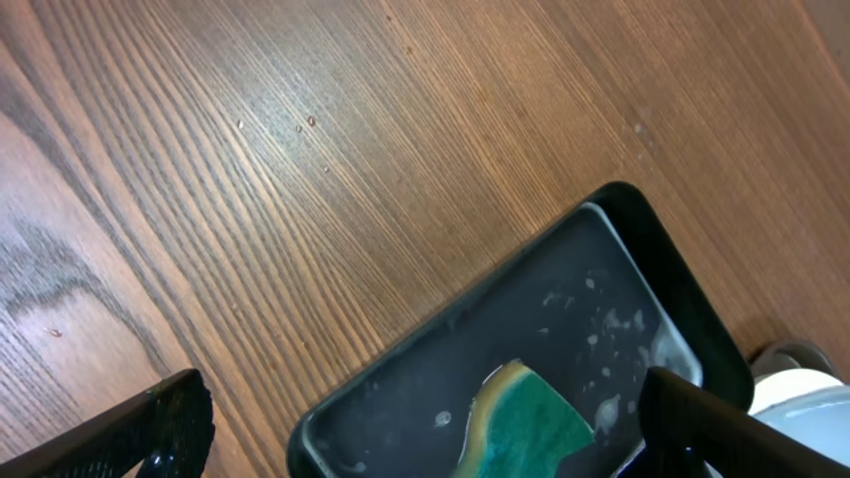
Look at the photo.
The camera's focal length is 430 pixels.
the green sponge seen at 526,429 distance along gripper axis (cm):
11
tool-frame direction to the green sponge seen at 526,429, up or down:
down
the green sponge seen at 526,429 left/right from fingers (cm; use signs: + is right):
+6
